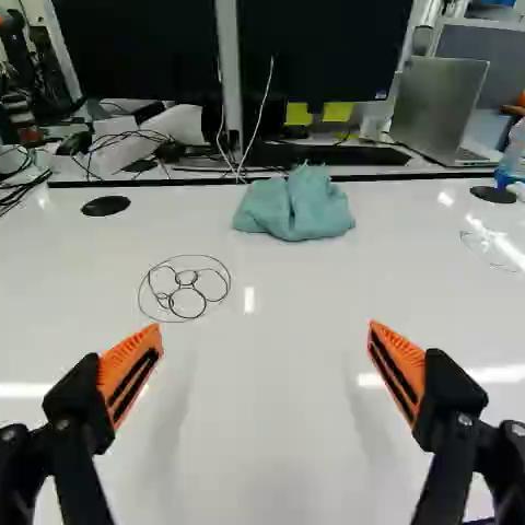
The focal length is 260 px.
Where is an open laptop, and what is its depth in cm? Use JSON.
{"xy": [440, 104], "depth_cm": 64.6}
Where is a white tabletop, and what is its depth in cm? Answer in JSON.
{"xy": [265, 448], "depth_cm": 19.9}
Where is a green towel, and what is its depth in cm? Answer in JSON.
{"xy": [295, 205], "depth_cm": 45.9}
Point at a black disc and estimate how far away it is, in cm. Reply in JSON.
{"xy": [104, 205], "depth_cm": 51.3}
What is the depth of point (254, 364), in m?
0.26
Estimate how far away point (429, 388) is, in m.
0.11
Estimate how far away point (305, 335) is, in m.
0.28
